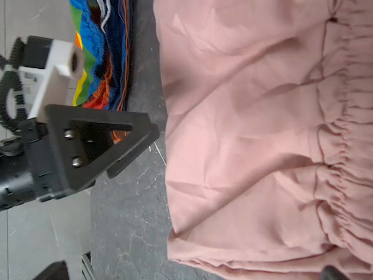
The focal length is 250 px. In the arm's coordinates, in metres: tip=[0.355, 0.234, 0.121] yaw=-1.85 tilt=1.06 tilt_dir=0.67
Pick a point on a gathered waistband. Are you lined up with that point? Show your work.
Gathered waistband: at (368, 122)
Where the gripper would land if lowered straight down: (306, 234)
Offset right in the picture ≈ 0.034 m
Offset up in the picture ≈ 0.053 m
Picture right, in the arm's axes = (cos(yaw), sin(yaw)) = (cos(-1.85), sin(-1.85)) = (-0.276, -0.961)
Picture up, in the arm's axes = (-sin(yaw), cos(yaw)) = (0.961, -0.276)
Move = offset right · picture right + offset up · picture up = 0.034 · (-0.276, -0.961) + 0.053 · (0.961, -0.276) = (0.042, -0.047) m
New position = tip + move = (0.355, 0.234) + (0.042, -0.047) = (0.397, 0.187) m
Length of the move = √(0.042² + (-0.047)²) = 0.063 m
Lined up (within 0.02 m)? 0.063 ≥ 0.02, so no
